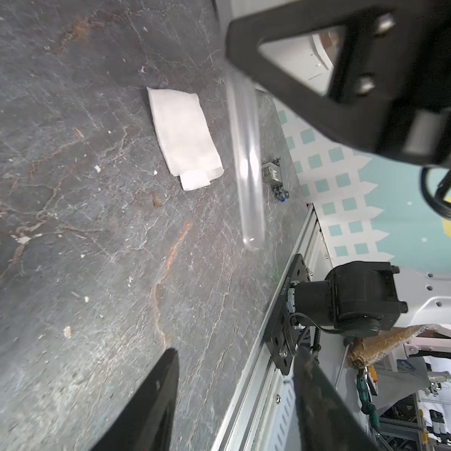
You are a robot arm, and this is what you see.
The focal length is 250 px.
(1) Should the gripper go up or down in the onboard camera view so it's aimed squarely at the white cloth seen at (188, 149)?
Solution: Up.
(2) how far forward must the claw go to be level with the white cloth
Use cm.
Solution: 19.3 cm.
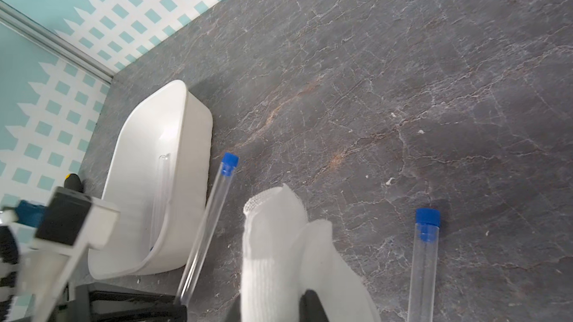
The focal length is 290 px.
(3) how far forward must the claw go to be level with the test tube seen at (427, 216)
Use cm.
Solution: 10.6 cm.
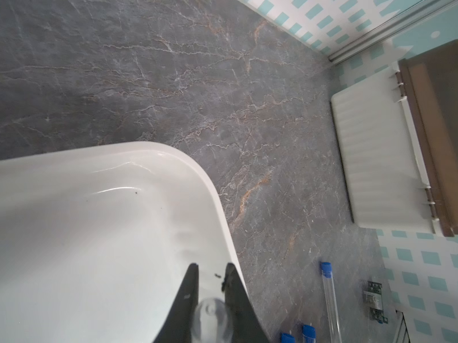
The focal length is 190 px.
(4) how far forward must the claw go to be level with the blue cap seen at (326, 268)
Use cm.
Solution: 14.9 cm.
